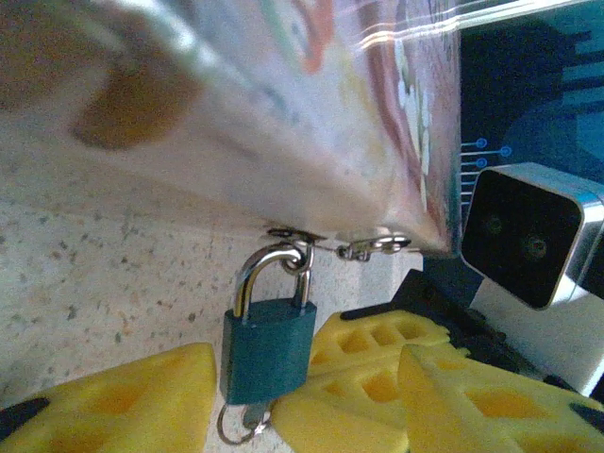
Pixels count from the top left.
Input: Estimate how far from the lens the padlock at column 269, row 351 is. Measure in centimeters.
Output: 9.1
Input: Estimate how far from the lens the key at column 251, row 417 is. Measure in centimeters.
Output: 10.8
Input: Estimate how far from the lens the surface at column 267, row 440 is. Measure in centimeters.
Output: 18.4
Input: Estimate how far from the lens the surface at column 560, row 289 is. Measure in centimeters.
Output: 11.8
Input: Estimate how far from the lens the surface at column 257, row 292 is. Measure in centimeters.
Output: 17.5
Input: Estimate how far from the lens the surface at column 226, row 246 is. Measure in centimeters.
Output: 15.5
